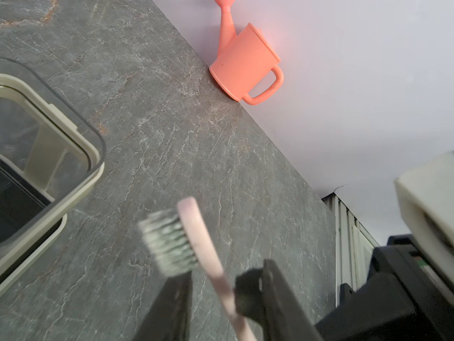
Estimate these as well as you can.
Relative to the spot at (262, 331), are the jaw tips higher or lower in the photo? higher
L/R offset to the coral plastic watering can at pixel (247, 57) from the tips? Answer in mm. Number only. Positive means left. -53
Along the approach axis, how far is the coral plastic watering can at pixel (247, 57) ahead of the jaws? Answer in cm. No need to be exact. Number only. 43
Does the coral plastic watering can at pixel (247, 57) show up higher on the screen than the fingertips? yes
